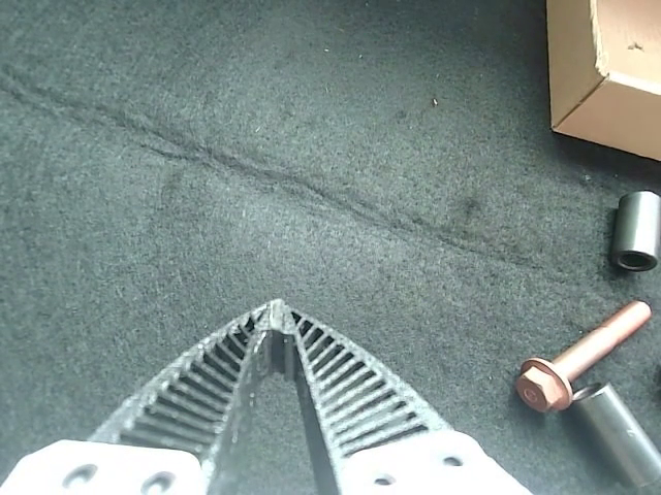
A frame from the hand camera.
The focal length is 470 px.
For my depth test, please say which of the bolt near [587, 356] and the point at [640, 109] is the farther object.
Looks like the point at [640, 109].
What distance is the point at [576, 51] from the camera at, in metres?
The depth is 0.223 m.
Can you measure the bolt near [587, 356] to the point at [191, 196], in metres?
Roughly 0.156 m.
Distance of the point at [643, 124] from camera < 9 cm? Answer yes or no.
no
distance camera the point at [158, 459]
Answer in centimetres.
It's 7.3 cm away.
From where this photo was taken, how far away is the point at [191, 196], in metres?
Somewhere near 0.176 m.
